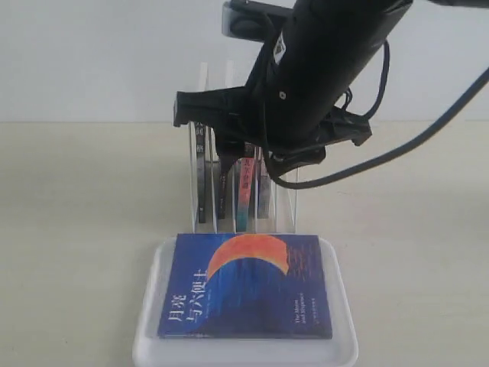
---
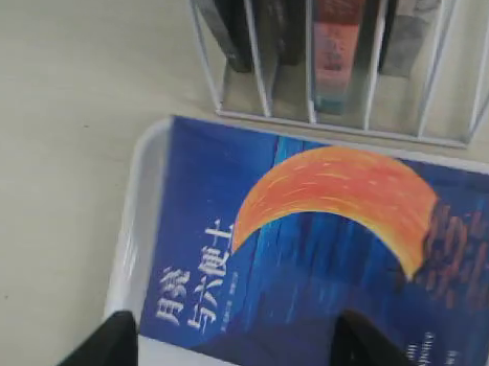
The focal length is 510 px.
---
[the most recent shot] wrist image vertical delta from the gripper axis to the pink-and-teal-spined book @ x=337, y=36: up 0.07 metres
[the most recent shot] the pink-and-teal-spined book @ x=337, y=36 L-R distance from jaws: right 0.04 metres
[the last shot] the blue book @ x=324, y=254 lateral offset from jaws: right 0.06 metres
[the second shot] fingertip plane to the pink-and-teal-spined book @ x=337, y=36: 0.11 metres
